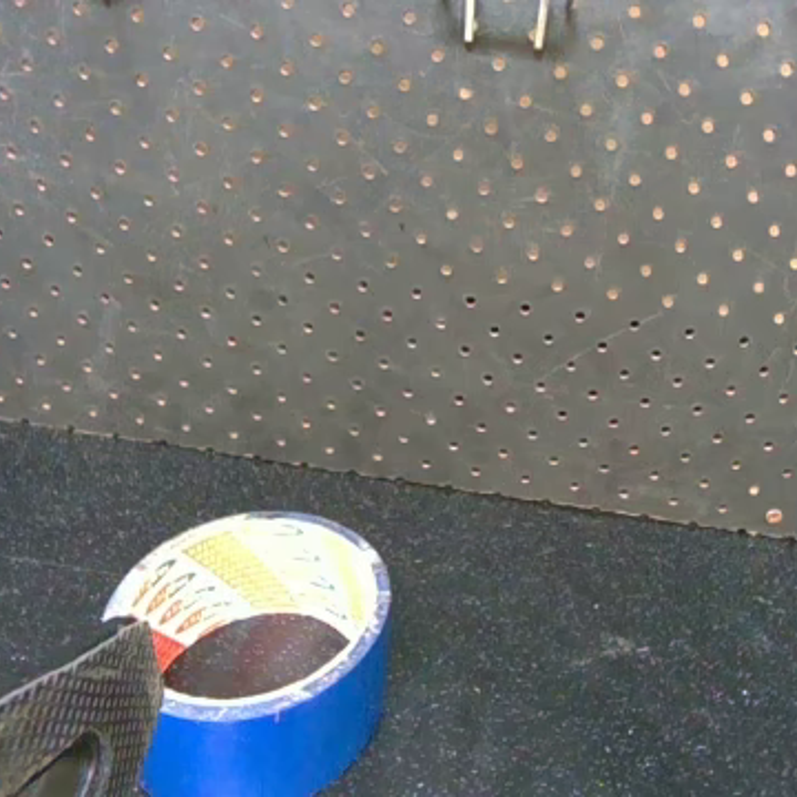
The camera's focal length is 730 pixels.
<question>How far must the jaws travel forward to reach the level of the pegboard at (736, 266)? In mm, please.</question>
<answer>The pegboard at (736, 266) is 240 mm ahead.</answer>
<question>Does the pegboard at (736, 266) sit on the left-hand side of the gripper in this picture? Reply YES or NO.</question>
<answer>NO</answer>
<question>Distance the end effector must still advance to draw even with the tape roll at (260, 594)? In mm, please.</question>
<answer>Approx. 142 mm.</answer>
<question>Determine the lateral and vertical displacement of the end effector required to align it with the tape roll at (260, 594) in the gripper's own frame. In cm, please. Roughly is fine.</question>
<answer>The sideways and vertical offset from the gripper's axis to the tape roll at (260, 594) is 10 cm left and 13 cm down.</answer>
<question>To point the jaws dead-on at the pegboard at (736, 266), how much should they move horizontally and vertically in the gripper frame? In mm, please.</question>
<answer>The sideways and vertical offset from the gripper's axis to the pegboard at (736, 266) is 102 mm right and 24 mm down.</answer>
